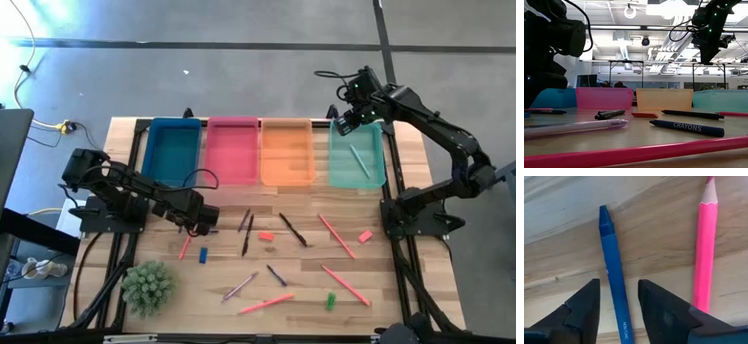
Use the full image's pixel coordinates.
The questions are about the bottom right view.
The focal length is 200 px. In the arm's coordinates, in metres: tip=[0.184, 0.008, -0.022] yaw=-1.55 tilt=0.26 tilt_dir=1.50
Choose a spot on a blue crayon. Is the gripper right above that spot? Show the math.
Blue crayon: pixel (614, 283)
Going straight down, the gripper lands at: (624, 289)
Gap right in the picture ≈ -0.004 m
Gap up in the picture ≈ 0.007 m
Picture right, in the arm's axes = (cos(yaw), sin(yaw)) = (cos(-1.55), sin(-1.55)) = (0.021, -1.000)
Picture up, in the arm's axes = (-sin(yaw), cos(yaw)) = (1.000, 0.021)
Move = gap right × picture right + gap up × picture up = -0.004 × (0.021, -1.000) + 0.007 × (1.000, 0.021) = (0.007, 0.004) m
Goal = tip + move = (0.184, 0.008) + (0.007, 0.004) = (0.191, 0.012) m
Length of the move = √(0.007² + 0.004²) = 0.008 m
Lined up (within 0.02 m)? 0.008 < 0.02, so yes
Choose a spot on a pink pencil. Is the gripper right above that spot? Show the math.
Pink pencil: pixel (704, 246)
Going straight down, the gripper lands at: (624, 289)
Gap right in the picture ≈ 0.036 m
Gap up in the picture ≈ 0.028 m
Picture right, in the arm's axes = (cos(yaw), sin(yaw)) = (cos(-1.55), sin(-1.55)) = (0.021, -1.000)
Picture up, in the arm's axes = (-sin(yaw), cos(yaw)) = (1.000, 0.021)
Move = gap right × picture right + gap up × picture up = 0.036 × (0.021, -1.000) + 0.028 × (1.000, 0.021) = (0.029, -0.035) m
Goal = tip + move = (0.184, 0.008) + (0.029, -0.035) = (0.213, -0.027) m
Length of the move = √(0.029² + (-0.035)²) = 0.045 m
Lined up (within 0.02 m)? 0.045 ≥ 0.02, so no
